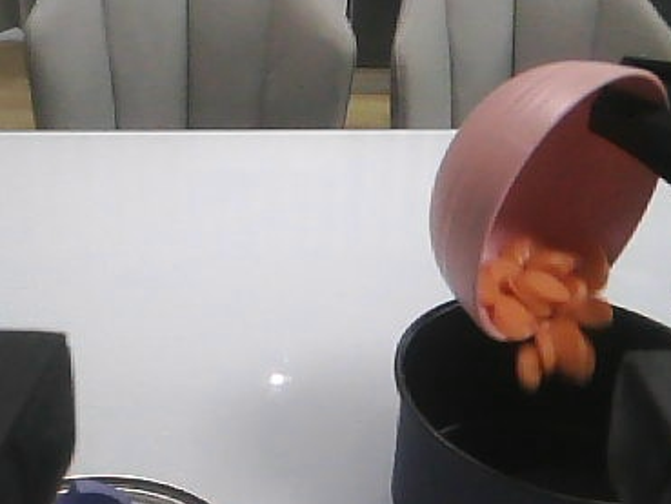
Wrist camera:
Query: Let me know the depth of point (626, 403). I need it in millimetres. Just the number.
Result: 101
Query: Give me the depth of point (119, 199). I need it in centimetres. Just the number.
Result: 79.0
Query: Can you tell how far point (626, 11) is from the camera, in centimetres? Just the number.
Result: 139.6
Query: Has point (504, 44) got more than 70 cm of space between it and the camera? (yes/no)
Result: Yes
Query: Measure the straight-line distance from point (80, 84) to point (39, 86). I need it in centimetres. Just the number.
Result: 5.8
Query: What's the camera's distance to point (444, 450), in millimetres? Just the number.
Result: 392
